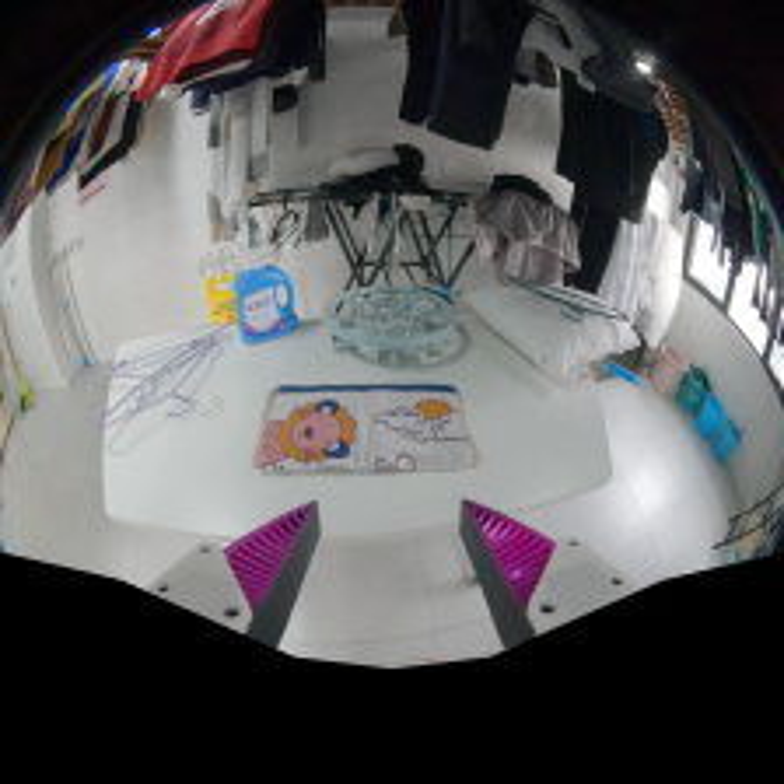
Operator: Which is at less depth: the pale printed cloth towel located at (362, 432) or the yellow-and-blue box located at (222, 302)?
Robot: the pale printed cloth towel
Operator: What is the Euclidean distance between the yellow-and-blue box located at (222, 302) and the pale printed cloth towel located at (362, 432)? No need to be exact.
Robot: 147 centimetres
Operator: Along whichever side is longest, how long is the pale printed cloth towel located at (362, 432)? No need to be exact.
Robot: 35 centimetres
